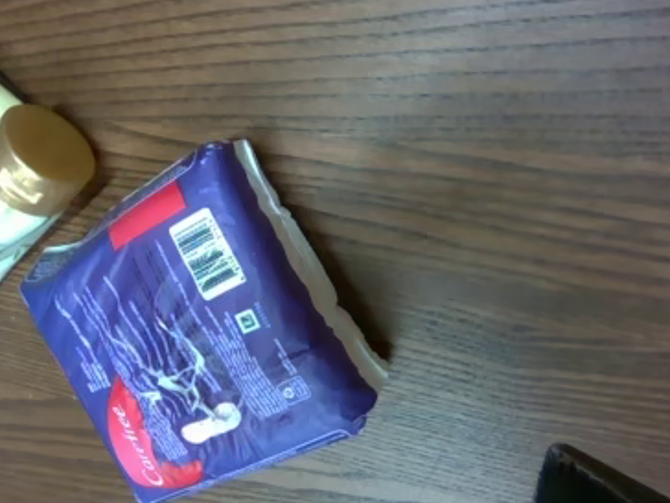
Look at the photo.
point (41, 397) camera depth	0.34 m
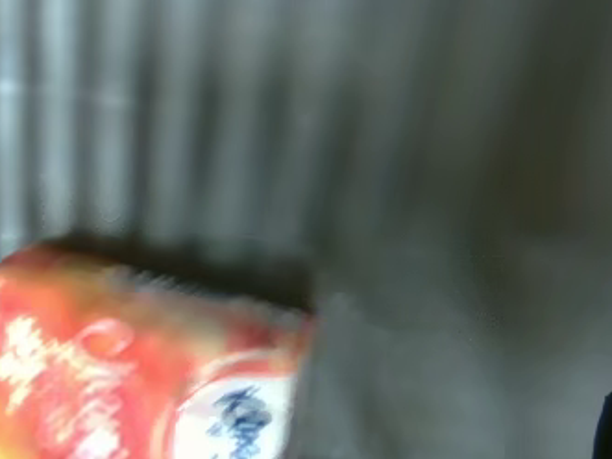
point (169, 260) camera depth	0.15 m
